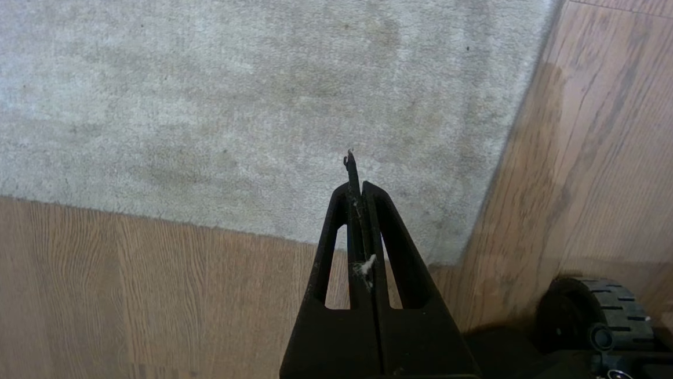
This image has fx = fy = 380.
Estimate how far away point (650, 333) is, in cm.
42.3
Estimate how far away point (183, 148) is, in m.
0.473
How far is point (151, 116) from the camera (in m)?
0.458
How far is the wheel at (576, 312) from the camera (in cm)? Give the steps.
Physical size ≈ 13.8 cm
Edge pixels: (537, 313), (645, 312)
Size in the image = √((645 − 537)² + (313 − 312)²) = 108 px
Depth = focal length × physical size ÷ size in the image = 380 × 13.8 ÷ 108 = 48.6 cm
